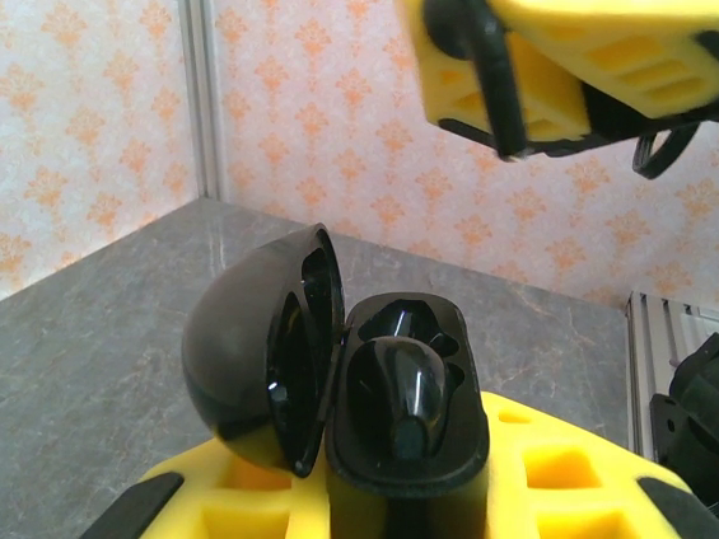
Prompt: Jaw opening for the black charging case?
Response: about 4.1 cm

